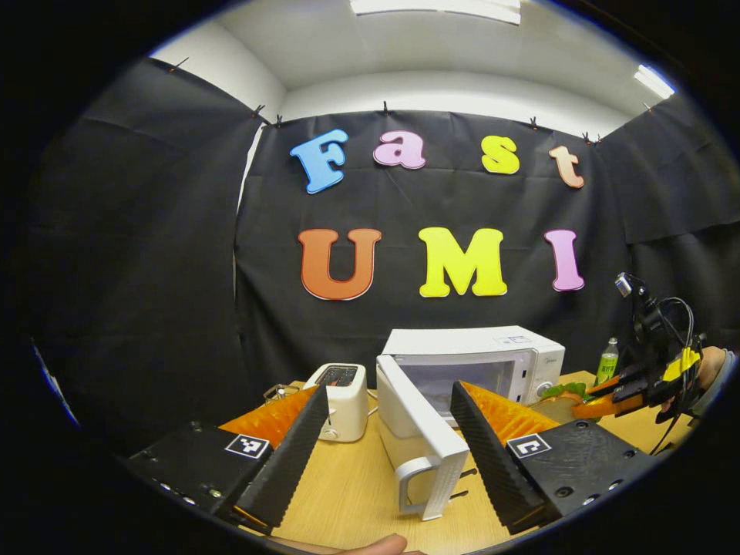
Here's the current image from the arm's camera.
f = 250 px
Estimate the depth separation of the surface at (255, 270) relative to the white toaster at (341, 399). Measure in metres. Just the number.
0.425
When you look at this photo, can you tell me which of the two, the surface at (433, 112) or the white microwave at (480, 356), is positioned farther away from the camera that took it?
surface at (433, 112)
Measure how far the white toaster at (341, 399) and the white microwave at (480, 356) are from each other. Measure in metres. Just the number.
0.284
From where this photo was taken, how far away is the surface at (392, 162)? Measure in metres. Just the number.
0.896
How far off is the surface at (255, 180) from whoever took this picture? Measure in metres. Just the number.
0.869
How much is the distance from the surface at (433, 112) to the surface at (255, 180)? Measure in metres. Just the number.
0.865
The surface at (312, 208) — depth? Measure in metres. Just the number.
0.892
